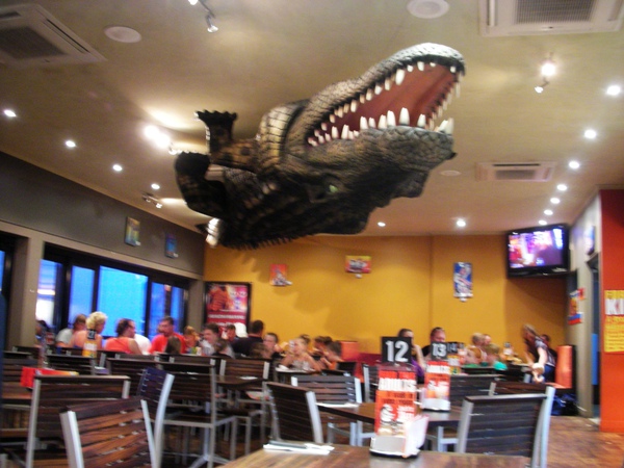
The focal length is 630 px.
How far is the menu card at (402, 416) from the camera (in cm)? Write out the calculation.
Endpoints: (405, 364), (394, 457)
Actual size ≈ 28.5 cm
Size in the image = √((405 − 394)² + (457 − 364)²) = 94 px
Distance from the camera = focal length × actual size / size in the image = 630 × 28.5 / 94 = 191.0 cm
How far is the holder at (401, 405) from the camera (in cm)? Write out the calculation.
Endpoints: (406, 364), (394, 457)
Actual size ≈ 28.2 cm
Size in the image = √((406 − 394)² + (457 − 364)²) = 94 px
Distance from the camera = focal length × actual size / size in the image = 630 × 28.2 / 94 = 189.0 cm
